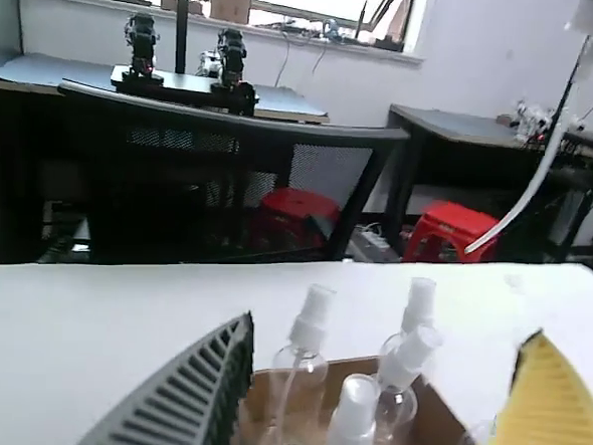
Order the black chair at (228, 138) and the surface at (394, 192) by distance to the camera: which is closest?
The black chair at (228, 138)
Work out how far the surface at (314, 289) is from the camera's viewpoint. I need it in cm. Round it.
31 cm
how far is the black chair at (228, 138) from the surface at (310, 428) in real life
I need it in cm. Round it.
38 cm
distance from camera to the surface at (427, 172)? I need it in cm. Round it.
219 cm
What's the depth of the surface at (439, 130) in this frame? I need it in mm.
1900 mm
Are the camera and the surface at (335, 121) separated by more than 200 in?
No
